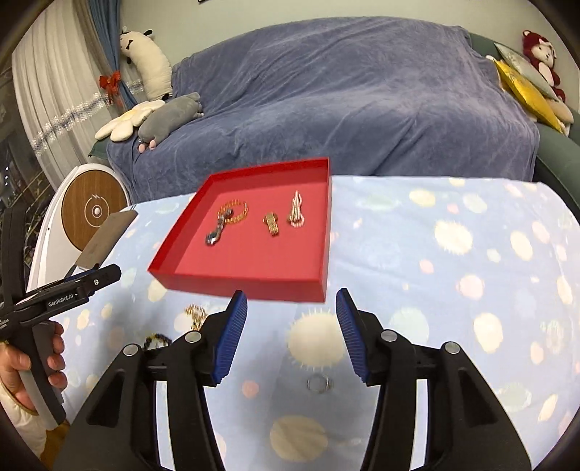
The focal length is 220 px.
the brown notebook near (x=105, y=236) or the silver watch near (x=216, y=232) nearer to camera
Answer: The closer one is the silver watch.
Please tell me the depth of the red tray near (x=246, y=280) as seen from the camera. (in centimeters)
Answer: It's 22.4 centimeters away.
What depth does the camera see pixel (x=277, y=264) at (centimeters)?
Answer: I'd estimate 29.1 centimeters.
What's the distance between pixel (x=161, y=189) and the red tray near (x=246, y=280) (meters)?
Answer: The distance is about 1.047 meters.
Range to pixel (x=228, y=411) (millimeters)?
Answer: 167 millimeters or so.
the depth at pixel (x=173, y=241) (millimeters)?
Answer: Approximately 322 millimeters.
